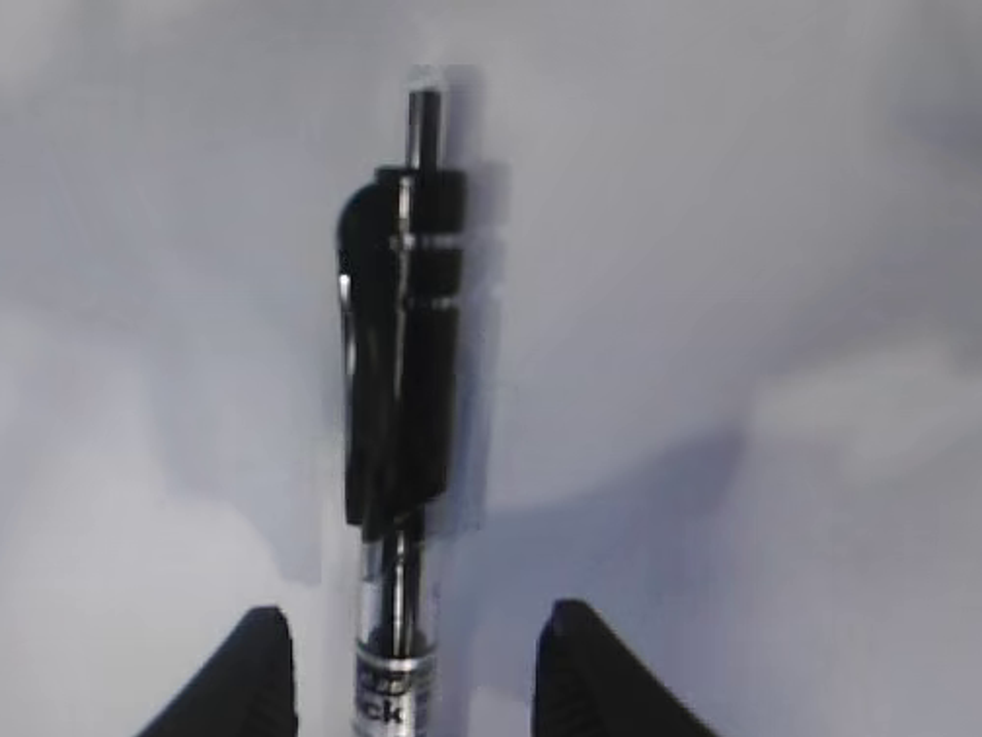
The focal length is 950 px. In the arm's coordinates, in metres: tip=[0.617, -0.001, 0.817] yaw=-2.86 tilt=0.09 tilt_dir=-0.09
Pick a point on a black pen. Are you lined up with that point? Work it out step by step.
Black pen: at (406, 390)
Spot straight below the gripper: (415, 583)
Offset right in the image ≈ -0.002 m
Offset up in the image ≈ 0.028 m
Image right, in the arm's axes = (cos(yaw), sin(yaw)) = (cos(-2.86), sin(-2.86)) = (-0.961, -0.278)
Image up, in the arm's axes = (-sin(yaw), cos(yaw)) = (0.278, -0.961)
Move = offset right × image right + offset up × image up = -0.002 × (-0.961, -0.278) + 0.028 × (0.278, -0.961) = (0.010, -0.026) m
Goal = tip + move = (0.617, -0.001) + (0.010, -0.026) = (0.627, -0.027) m
Distance to move = √(0.010² + (-0.026)²) = 0.028 m
Lined up (within 0.02 m)? 0.028 ≥ 0.02, so no
